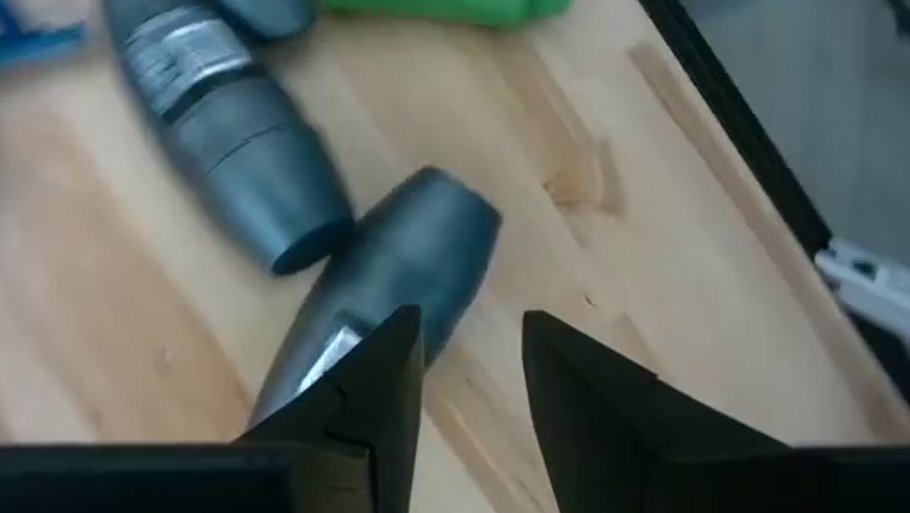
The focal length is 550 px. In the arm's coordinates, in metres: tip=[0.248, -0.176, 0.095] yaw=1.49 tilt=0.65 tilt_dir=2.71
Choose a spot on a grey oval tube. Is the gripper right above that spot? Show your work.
Grey oval tube: at (387, 282)
Spot straight below the gripper: (393, 351)
Error right in the image ≈ -0.009 m
Error up in the image ≈ 0.017 m
Image right, in the arm's axes = (cos(yaw), sin(yaw)) = (cos(1.49), sin(1.49)) = (0.081, 0.997)
Image up, in the arm's axes = (-sin(yaw), cos(yaw)) = (-0.997, 0.081)
Move = error right × image right + error up × image up = -0.009 × (0.081, 0.997) + 0.017 × (-0.997, 0.081) = (-0.018, -0.008) m
New position = tip + move = (0.248, -0.176) + (-0.018, -0.008) = (0.230, -0.184) m
Distance to move = √((-0.018)² + (-0.008)²) = 0.01970 m
Lined up (within 0.02 m)? 0.01970 < 0.02, so yes
